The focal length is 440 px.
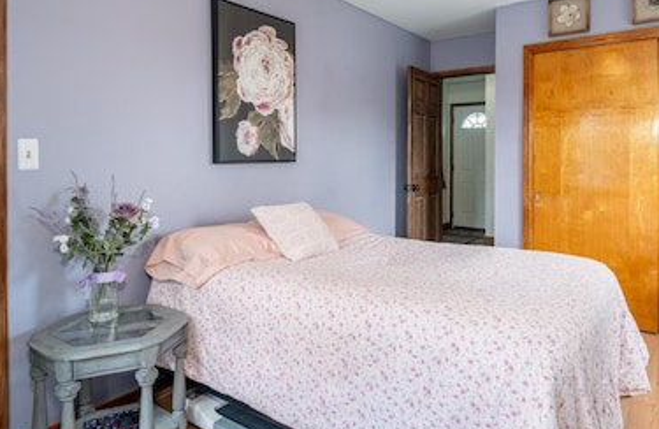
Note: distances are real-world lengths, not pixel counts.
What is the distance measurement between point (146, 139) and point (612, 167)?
10.3ft

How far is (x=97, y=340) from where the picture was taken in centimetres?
176

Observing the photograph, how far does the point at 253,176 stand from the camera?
2.86 meters

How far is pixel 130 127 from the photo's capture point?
2.22 meters

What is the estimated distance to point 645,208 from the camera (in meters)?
3.03

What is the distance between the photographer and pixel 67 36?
6.41 ft

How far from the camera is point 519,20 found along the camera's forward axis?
3.31 m

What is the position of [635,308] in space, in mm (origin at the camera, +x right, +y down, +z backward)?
(2229, 668, -3158)

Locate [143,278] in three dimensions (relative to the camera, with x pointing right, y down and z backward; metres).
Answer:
(-0.95, 0.31, -2.37)

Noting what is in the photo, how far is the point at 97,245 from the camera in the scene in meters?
1.83

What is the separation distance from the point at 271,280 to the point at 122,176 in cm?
95

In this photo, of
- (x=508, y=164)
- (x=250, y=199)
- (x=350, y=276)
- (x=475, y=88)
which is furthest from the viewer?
(x=475, y=88)

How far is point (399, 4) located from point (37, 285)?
306 centimetres

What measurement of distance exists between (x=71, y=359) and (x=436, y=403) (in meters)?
1.23

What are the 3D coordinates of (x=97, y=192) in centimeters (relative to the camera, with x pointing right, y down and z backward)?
(-108, -12, -214)

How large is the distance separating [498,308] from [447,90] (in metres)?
6.27

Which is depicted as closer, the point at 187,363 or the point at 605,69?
the point at 187,363

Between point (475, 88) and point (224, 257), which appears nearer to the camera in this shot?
point (224, 257)

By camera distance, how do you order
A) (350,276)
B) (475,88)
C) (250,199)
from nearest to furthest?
(350,276) → (250,199) → (475,88)

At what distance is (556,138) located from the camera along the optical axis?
331cm

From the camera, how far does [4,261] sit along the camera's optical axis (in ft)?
6.17

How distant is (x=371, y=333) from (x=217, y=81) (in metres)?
1.73

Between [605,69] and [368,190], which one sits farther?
[368,190]
